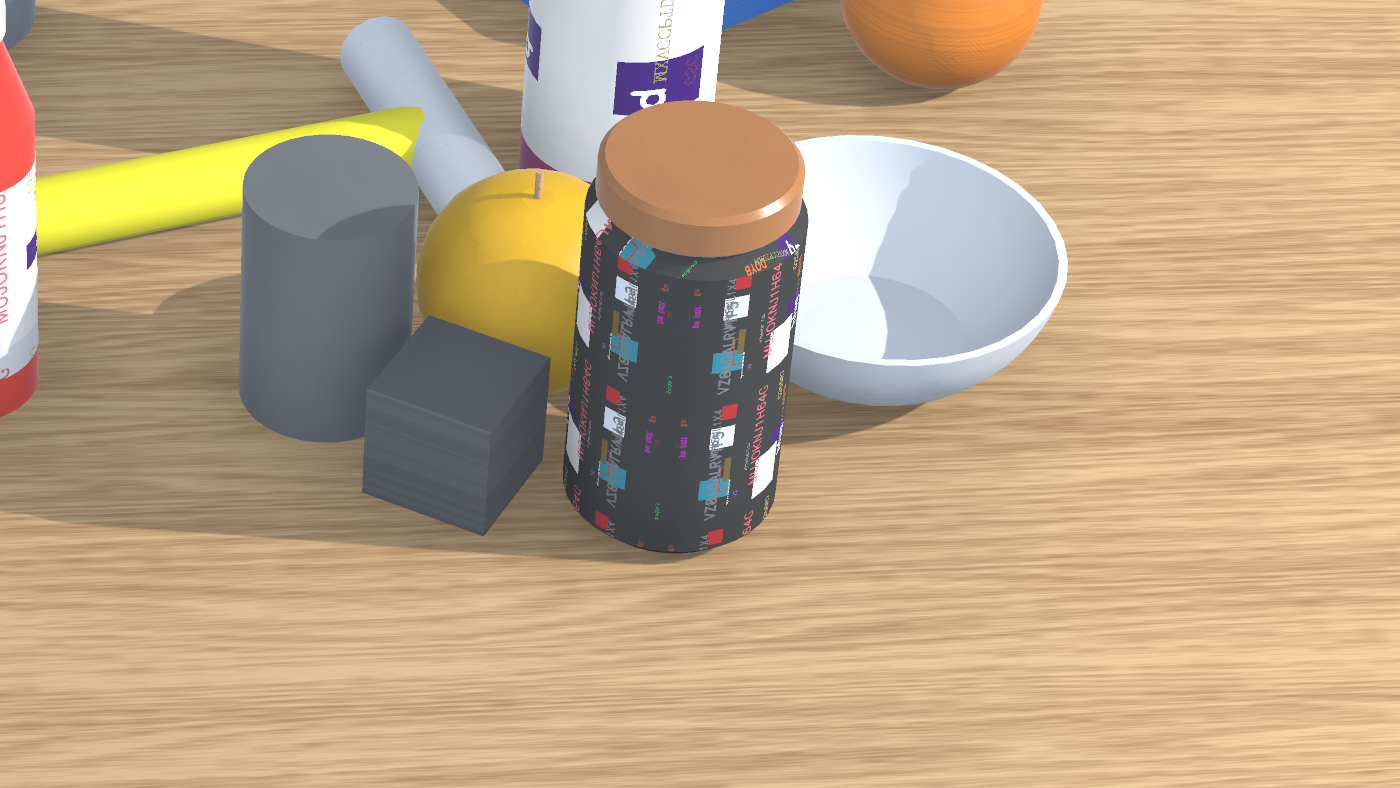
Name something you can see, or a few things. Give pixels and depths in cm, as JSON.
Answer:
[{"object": "jar", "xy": [685, 326], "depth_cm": 132.4}, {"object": "bowl", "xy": [916, 271], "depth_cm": 149.7}]

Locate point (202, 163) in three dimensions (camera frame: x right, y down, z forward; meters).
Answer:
(-0.165, -0.076, 1.483)

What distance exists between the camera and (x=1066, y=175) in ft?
5.12

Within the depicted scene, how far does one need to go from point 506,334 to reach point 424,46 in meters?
0.22

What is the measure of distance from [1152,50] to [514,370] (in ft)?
1.13

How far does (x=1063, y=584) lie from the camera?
139.3cm

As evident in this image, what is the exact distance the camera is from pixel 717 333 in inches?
52.25

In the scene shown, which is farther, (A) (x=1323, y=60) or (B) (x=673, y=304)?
(A) (x=1323, y=60)

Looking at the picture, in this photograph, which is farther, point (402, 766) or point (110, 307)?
point (110, 307)

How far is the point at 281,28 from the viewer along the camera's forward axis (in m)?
1.59

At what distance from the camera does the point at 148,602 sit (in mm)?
1352

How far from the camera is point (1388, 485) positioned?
4.735ft

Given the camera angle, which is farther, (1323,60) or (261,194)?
(1323,60)

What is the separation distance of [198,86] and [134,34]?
0.125 ft

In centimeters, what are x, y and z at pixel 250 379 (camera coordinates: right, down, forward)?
(-14.2, -0.5, 141.5)

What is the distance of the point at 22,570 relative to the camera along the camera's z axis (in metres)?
1.36

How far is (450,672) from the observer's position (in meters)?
1.34

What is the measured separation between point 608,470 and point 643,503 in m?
0.01
